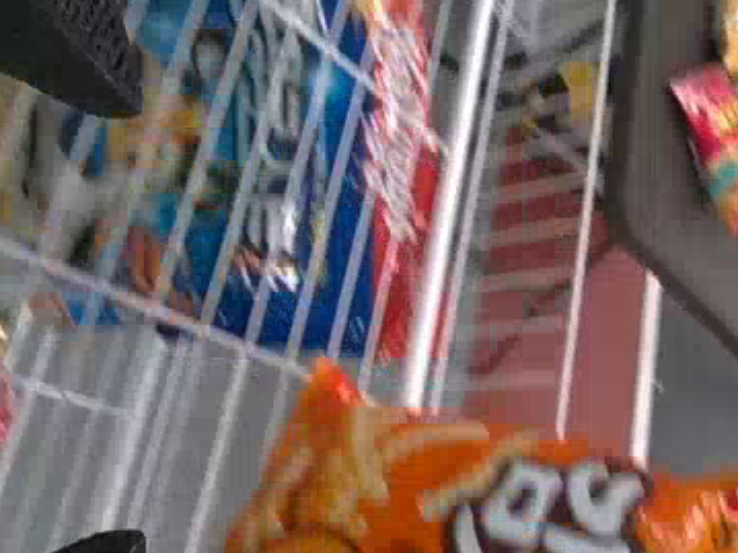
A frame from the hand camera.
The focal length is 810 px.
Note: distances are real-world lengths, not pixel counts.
A straight line from point <593, 490> to point <348, 167> would be 9.5 in long.
The distance between the lens and point <194, 239> is 18.0 in.
Of point <605, 455> and point <702, 112>, the lower depth value goes to point <605, 455>.
Looking through the camera, point <348, 167> is about 17.8 in away.
Of point <681, 385> and point <593, 490>, the shallower in depth is point <593, 490>.
The camera sees point <687, 506> at a depth of 10.1 in.
The 3D distance between point <702, 112> and point <681, 385> comes to 74.1 in.
